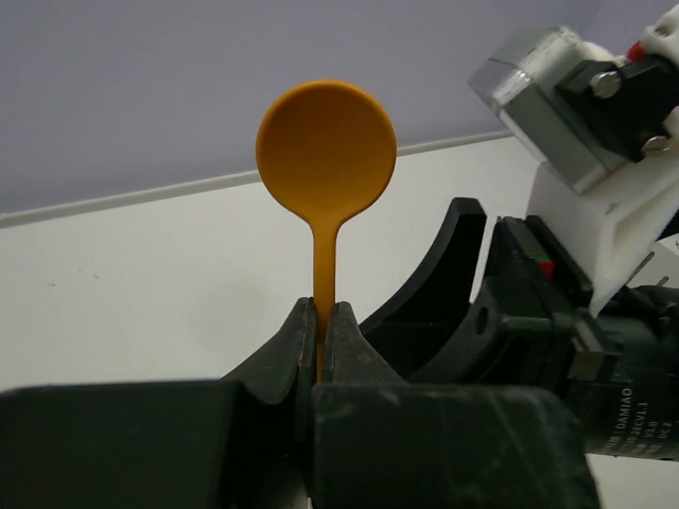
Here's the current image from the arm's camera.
Operator: What's the z-distance of the point at (160, 19) from the camera? Report lengths in m. Tell me briefly.
Robot: Estimated at 0.537 metres.
Operator: Camera-to-point at (89, 90) range? Report lengths in m. Answer in a sentence.
Robot: The point at (89, 90) sits about 0.561 metres away.
Operator: Checking: how far is the orange spoon at (327, 133) from my camera right now? Report lengths in m. Tell me briefly.
Robot: Maybe 0.126 metres.
Operator: What's the camera depth reading for the point at (2, 157)? Report lengths in m. Answer in a sentence.
Robot: It's 0.573 metres away.
Operator: distance the orange spoon at (327, 133) and the point at (603, 257)
Report lengths in m. Tell me briefly.
Robot: Straight line: 0.089 metres.
Operator: Any idea how far the point at (463, 70) is from the point at (169, 71)? Report lengths in m. Tell me briefly.
Robot: Close to 0.540 metres.
Operator: Judging from the image, how far is the point at (2, 157) from the point at (90, 250)? Report lengths in m. Tell me briefly.
Robot: About 0.179 metres.
Operator: Estimate how far from the lens the point at (603, 257) is. Report lengths in m. Answer in a sentence.
Robot: The point at (603, 257) sits about 0.119 metres away.
